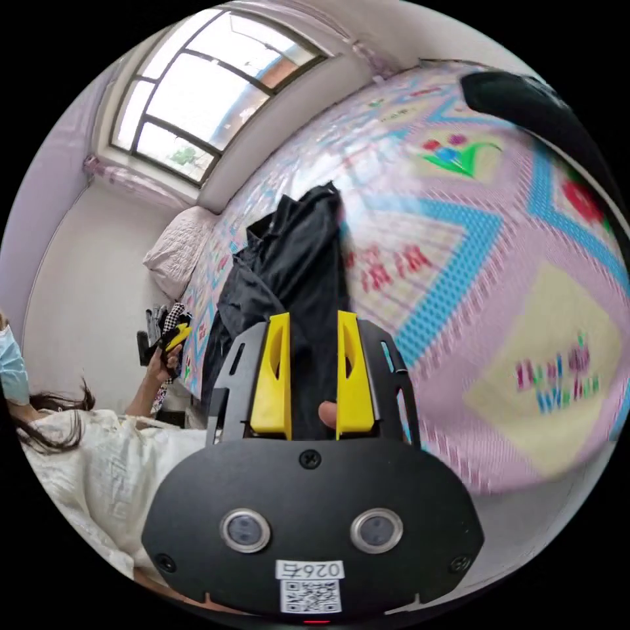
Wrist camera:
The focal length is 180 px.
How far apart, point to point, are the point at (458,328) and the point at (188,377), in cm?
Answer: Approximately 120.7 cm.
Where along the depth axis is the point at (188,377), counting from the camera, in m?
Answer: Approximately 0.905 m.
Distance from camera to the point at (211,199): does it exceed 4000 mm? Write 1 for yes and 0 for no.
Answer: 0
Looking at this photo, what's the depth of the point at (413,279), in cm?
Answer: Approximately 25.7 cm.
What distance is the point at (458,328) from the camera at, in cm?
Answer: Approximately 19.5 cm.
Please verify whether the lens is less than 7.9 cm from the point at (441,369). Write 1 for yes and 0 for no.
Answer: 0
